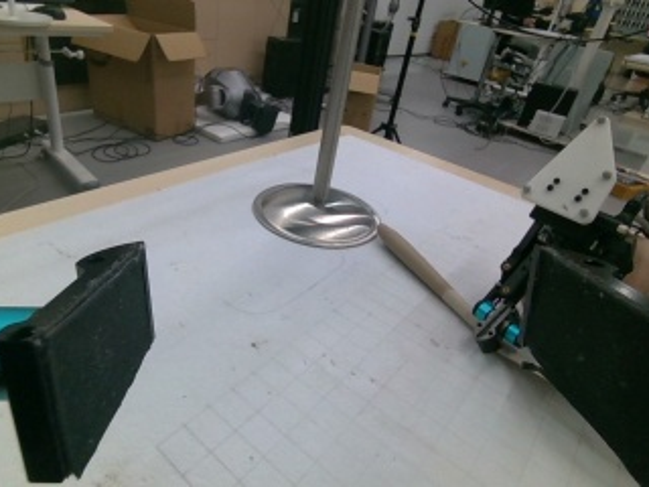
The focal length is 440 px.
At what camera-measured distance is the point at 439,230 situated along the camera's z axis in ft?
1.77

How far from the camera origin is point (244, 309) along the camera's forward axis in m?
0.36

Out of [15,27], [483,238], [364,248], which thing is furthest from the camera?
[15,27]

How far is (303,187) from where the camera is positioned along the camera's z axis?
21.67 inches

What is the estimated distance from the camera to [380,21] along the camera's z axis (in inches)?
139.86

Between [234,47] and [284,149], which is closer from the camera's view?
[284,149]

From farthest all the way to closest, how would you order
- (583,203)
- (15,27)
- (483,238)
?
(15,27) → (483,238) → (583,203)

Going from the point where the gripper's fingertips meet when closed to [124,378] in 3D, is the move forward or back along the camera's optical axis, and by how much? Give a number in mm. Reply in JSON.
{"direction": "back", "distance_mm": 37}

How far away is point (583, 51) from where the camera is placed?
3.50 metres

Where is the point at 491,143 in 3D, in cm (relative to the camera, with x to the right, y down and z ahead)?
(121.0, -73.2, 329.6)

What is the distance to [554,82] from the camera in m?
3.56

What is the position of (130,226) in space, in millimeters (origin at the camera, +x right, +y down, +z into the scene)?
(-195, -17, 429)

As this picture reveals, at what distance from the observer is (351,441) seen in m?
0.27

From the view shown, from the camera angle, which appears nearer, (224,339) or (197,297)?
(224,339)

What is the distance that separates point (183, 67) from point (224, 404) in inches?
88.70

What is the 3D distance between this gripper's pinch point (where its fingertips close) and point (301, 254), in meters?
0.33

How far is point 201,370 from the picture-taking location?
29.6cm

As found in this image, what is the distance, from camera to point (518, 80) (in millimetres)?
3674

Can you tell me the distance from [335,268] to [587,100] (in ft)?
12.38

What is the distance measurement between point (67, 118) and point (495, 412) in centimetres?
262.2

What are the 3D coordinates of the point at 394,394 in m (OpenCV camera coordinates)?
(0.048, 0.105, 0.311)

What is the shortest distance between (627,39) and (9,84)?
434.2cm

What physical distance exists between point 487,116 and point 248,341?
366.3 cm

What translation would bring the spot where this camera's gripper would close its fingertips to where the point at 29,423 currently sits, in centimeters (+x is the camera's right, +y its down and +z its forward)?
(-4.2, 1.7, -5.7)

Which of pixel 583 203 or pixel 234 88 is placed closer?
pixel 583 203

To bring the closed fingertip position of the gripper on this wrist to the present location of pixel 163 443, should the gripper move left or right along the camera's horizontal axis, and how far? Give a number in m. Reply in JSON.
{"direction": "left", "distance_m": 0.095}

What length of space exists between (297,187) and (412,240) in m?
0.15
